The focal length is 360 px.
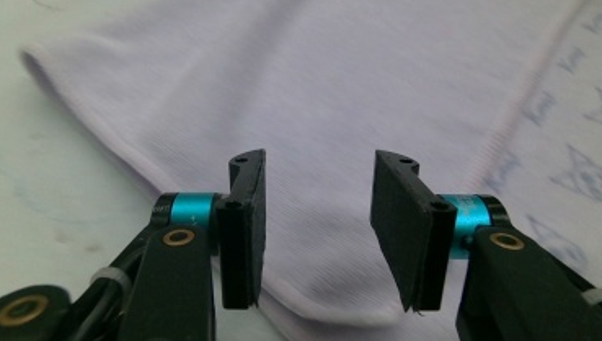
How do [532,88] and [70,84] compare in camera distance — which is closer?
[70,84]

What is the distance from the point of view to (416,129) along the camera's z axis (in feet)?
0.591

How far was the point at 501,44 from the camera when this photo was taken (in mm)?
222

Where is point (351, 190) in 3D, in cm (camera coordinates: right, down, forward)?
(2.2, 0.9, 15.8)

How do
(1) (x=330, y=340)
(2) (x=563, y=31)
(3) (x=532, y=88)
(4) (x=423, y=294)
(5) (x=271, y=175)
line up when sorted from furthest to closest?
(2) (x=563, y=31) > (3) (x=532, y=88) > (5) (x=271, y=175) > (1) (x=330, y=340) > (4) (x=423, y=294)

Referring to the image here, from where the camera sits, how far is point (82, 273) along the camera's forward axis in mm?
128

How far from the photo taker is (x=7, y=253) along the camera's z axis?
129 millimetres

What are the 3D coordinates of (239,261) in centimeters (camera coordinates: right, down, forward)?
(-1.3, 2.0, 7.6)

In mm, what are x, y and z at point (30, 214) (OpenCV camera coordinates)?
(-109, 18, 137)

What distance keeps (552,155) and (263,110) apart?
14.6 cm

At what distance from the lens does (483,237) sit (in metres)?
0.073

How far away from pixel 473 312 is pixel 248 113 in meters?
0.131

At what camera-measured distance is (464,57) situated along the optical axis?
0.212 meters

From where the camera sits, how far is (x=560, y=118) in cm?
19.5

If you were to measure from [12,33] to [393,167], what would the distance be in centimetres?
22.2

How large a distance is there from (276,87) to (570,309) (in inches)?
6.07

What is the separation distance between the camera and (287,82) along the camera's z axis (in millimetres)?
188

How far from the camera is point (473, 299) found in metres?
0.073

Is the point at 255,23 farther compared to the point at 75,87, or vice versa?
the point at 255,23

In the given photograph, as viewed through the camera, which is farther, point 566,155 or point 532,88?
point 532,88

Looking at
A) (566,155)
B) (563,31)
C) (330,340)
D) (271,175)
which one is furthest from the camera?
(563,31)

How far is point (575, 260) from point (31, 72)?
269 mm

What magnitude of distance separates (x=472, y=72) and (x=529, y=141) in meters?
0.050
